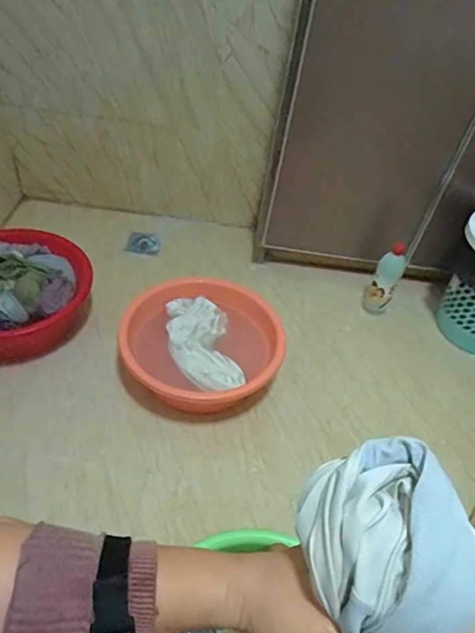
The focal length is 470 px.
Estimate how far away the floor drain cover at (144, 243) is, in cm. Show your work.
Endpoints: (126, 242), (160, 245)
Physical span ≈ 10.1 cm
Apparent span = √((160 − 126)² + (245 − 242)²) = 34 px
Depth = focal length × physical span ÷ apparent span = 470 × 10.1 ÷ 34 = 139.6 cm
